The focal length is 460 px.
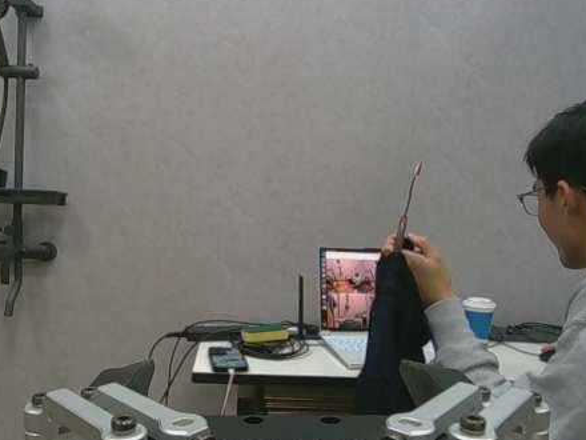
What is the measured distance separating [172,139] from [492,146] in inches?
41.51

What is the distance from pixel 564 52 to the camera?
163.6 cm

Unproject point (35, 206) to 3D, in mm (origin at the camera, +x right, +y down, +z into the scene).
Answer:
(-803, -44, 1390)

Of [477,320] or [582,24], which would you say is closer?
[477,320]

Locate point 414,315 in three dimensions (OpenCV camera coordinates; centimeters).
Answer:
(19.9, 15.6, 77.4)

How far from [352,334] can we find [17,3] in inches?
52.76

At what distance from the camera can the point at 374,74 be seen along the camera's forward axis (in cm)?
154.2

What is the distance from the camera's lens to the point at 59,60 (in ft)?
4.572

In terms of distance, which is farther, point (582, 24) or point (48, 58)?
point (582, 24)

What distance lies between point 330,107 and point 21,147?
96.2cm

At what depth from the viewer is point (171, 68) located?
4.740ft

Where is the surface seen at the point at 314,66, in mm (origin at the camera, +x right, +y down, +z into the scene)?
(70, -496, 1513)

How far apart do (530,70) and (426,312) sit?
1.215 metres

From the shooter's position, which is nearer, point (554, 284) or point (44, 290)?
point (44, 290)

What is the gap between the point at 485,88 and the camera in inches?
62.94

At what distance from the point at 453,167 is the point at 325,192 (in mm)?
439

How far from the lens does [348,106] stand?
1531 millimetres

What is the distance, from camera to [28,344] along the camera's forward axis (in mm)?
1395

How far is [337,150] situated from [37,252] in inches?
39.00

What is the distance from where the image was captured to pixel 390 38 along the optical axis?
5.077 feet

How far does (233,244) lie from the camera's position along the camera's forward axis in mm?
1484
